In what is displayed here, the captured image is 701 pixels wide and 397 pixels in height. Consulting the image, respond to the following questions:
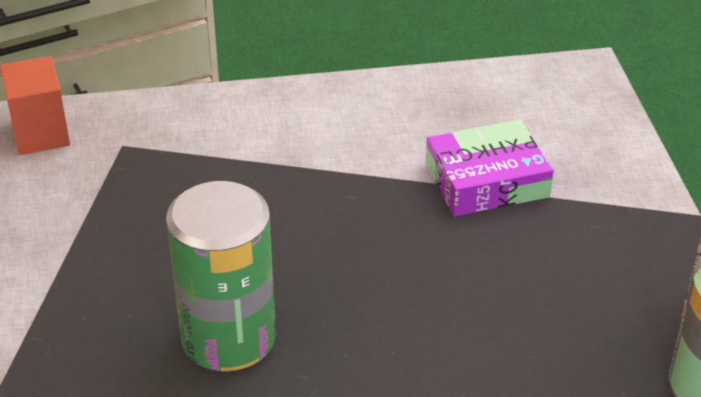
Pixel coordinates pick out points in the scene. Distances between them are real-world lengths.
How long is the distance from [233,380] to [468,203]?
0.793 feet

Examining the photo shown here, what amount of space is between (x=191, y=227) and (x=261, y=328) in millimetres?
97

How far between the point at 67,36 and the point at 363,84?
988mm

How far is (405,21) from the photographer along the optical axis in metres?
2.589

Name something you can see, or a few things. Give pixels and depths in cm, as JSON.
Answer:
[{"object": "can", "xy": [222, 275], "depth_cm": 82.9}, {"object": "block", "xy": [35, 105], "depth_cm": 104.5}]

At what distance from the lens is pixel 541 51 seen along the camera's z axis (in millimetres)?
2512

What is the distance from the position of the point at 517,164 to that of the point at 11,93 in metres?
0.405

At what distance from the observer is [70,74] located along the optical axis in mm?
2102

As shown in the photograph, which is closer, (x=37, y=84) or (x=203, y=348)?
(x=203, y=348)

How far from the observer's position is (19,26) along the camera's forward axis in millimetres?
1886

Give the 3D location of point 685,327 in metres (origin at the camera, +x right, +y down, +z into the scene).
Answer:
(0.215, 0.083, 0.837)

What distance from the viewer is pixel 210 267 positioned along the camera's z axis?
824 mm

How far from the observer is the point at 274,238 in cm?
99.5

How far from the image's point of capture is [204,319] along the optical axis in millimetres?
858

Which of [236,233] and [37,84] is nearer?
[236,233]

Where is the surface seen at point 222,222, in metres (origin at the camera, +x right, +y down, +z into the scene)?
(-0.081, 0.015, 0.827)

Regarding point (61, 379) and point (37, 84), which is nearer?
point (61, 379)

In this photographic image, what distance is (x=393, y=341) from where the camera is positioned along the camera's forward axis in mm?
915
